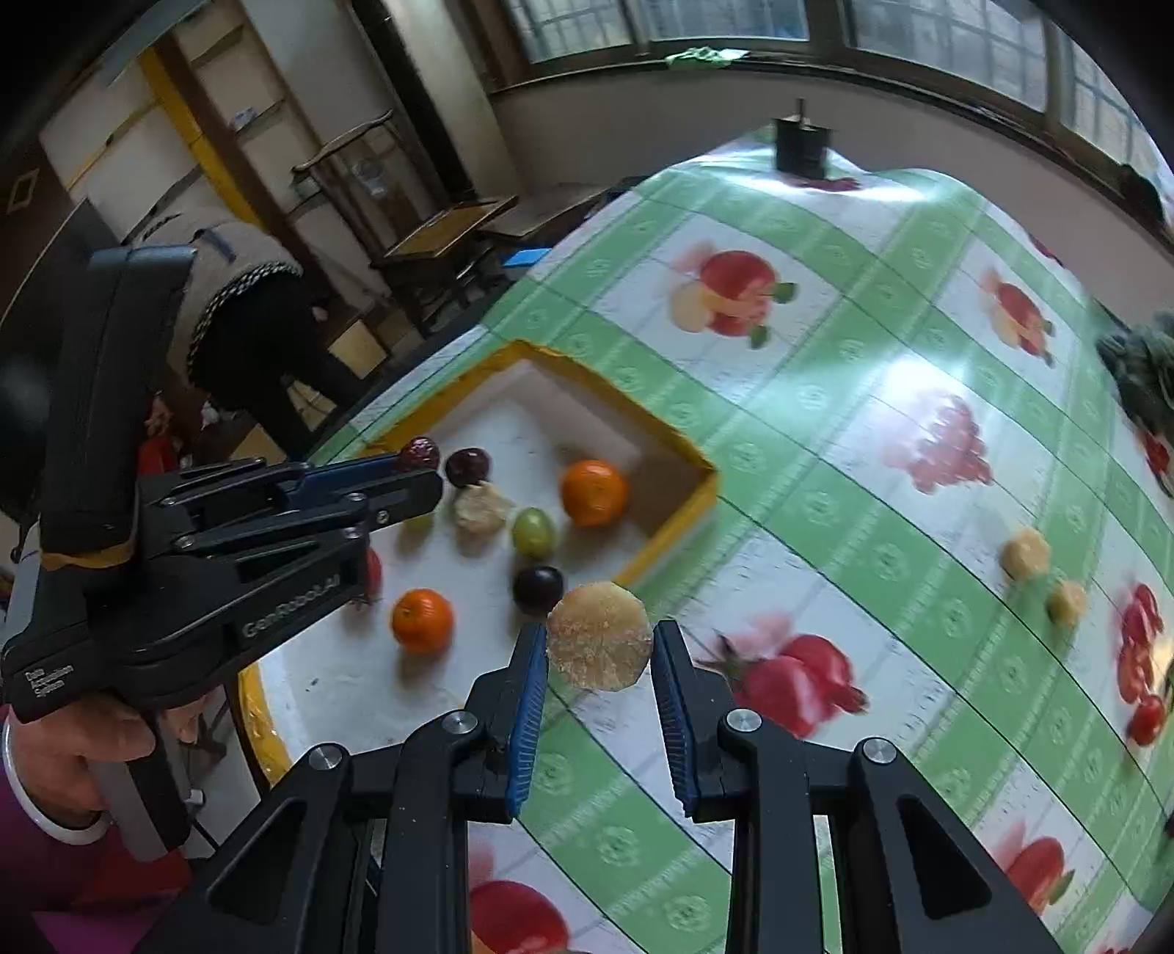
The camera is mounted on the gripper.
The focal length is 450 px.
Q1. Is the small orange located at [593, 488] too wide for the fingers, given they open to 0.074 m?
a: No b: Yes
A1. a

Q2. Hey, the place where the dark red fruit located at [417, 455] is: how would the small orange located at [593, 488] have to move to get there, in the camera's left/right, up/down and forward/back?
a: 0.08 m right, 0.01 m up and 0.05 m back b: 0.08 m left, 0.01 m up and 0.05 m back
A2. b

